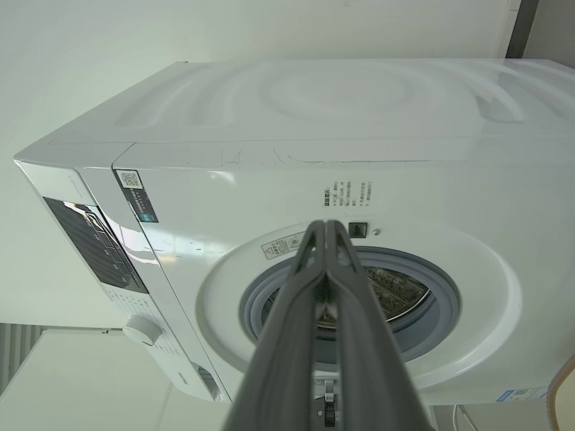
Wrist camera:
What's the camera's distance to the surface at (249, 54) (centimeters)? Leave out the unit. 80.8
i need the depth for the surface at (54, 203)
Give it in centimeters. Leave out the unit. 36.1
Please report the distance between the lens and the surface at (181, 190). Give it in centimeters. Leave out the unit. 31.3
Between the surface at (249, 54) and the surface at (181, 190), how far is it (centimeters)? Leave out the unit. 64.2
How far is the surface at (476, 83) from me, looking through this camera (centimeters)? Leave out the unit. 48.0
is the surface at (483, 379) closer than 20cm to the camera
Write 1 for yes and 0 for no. 0
